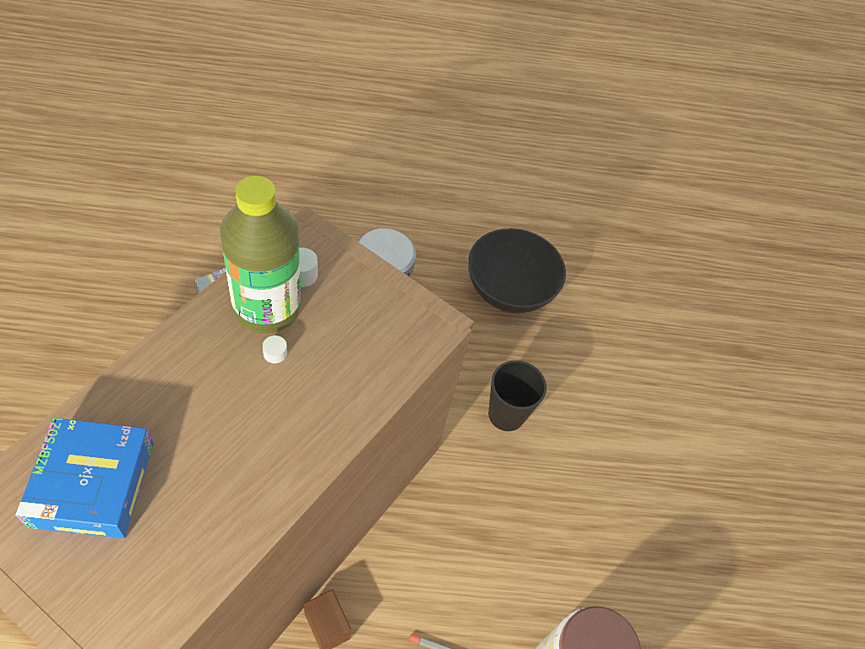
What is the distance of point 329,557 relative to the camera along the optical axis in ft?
2.69

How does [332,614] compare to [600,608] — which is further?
[332,614]

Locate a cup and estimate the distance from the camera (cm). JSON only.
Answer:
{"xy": [516, 392], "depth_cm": 101.1}

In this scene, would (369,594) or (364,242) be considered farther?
(364,242)

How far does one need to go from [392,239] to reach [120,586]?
628 mm

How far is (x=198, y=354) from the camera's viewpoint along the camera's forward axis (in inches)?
27.84

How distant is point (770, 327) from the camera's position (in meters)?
1.14

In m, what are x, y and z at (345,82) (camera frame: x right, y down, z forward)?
(-0.145, -0.403, 1.328)

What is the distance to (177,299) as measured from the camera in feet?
3.46

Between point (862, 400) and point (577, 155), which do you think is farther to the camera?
point (577, 155)

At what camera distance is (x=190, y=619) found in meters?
0.58

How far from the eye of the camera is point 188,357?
2.311 feet

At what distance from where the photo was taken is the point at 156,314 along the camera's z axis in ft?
3.41

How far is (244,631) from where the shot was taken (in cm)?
70.3

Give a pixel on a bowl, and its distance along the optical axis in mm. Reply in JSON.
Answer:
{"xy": [516, 269], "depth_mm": 1142}

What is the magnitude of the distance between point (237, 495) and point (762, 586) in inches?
25.03

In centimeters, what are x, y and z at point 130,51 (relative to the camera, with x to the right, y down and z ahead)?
(-49.6, -44.9, 131.0)

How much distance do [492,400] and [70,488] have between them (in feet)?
1.65

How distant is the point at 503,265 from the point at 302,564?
552mm
